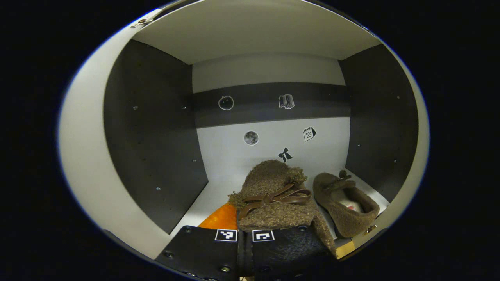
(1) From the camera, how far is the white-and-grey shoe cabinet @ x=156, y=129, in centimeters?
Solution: Roughly 17.5 cm from the viewpoint.
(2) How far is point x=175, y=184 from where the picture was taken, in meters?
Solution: Close to 0.212 m.
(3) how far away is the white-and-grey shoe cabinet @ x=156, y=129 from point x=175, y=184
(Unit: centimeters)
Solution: roughly 13.2 cm
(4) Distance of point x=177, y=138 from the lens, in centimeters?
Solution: Looks like 24.6 cm.
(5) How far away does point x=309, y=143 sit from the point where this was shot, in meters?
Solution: About 0.360 m.
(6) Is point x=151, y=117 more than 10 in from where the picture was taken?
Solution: no
